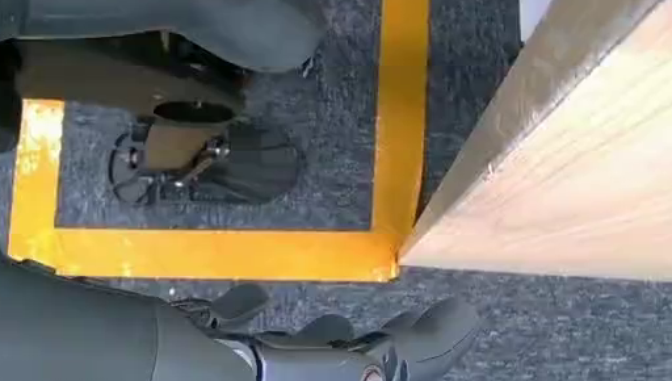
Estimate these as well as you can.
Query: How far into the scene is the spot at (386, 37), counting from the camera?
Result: About 77.0 centimeters.
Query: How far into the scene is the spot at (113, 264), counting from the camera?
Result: About 75.5 centimeters.
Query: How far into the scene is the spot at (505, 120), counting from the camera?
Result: About 11.1 centimeters.
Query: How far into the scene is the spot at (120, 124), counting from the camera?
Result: About 78.0 centimeters.
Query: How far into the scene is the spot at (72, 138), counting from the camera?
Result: About 77.9 centimeters.
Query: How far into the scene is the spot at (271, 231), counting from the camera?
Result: About 74.7 centimeters.
